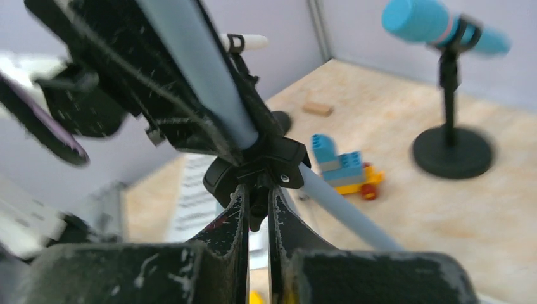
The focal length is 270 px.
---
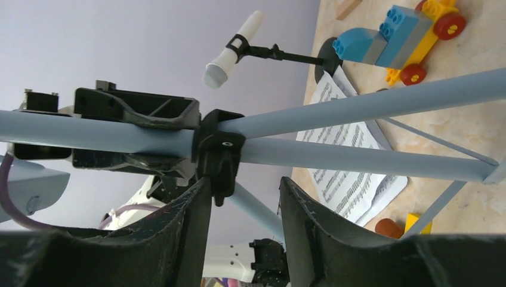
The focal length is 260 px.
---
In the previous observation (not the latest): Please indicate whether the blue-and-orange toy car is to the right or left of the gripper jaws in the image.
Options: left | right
right
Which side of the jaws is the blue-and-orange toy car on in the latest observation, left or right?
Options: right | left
right
